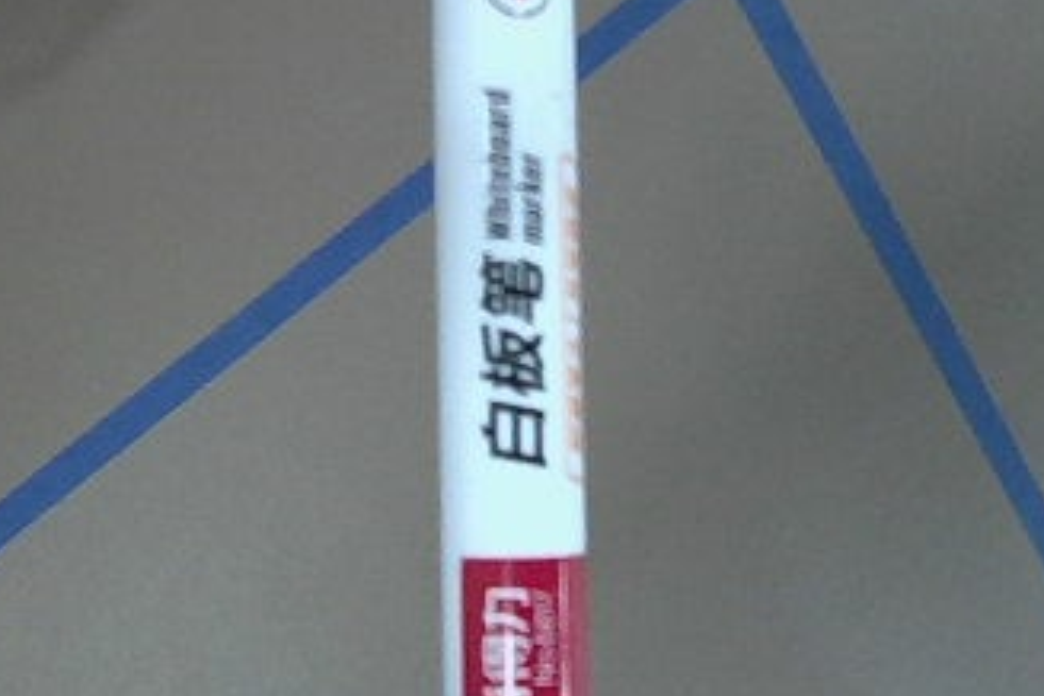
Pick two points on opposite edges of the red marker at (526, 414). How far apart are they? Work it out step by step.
Physical span ≈ 1.4 cm
Opposite edges: (441, 417), (582, 413)
Span in the image = √((582 - 441)² + (417 - 413)²) = 141 px
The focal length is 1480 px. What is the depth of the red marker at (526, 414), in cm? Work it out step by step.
Depth = focal length × physical span / span in the image = 1480 × 1.4 / 141 = 14.7 cm
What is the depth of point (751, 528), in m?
0.455
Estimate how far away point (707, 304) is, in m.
0.420
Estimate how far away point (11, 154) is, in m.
0.343
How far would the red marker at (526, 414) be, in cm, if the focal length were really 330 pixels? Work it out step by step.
Depth = focal length × physical span / span in the image = 330 × 1.4 / 141 = 3.3 cm
